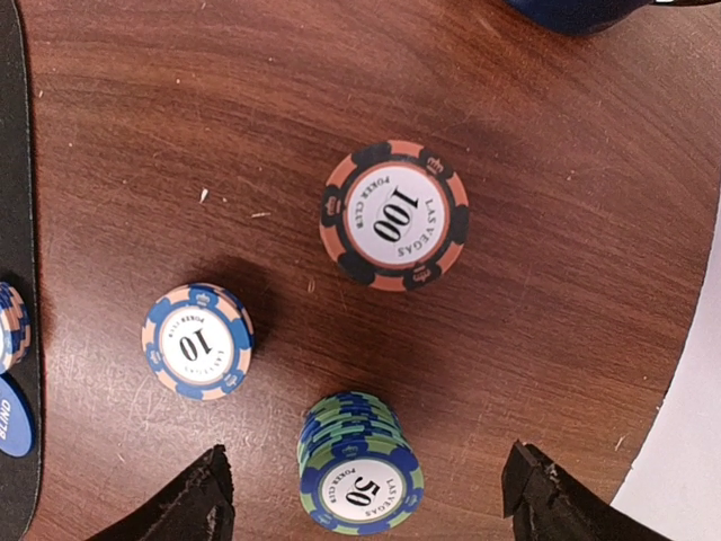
How far into the scene is the dark blue mug, counting from the camera? [cm] Don't use digits.
=> twelve centimetres
left/right + up/down from the gripper axis to the dark blue mug
[cm] Don't use digits.
=> eight centimetres right; thirteen centimetres up
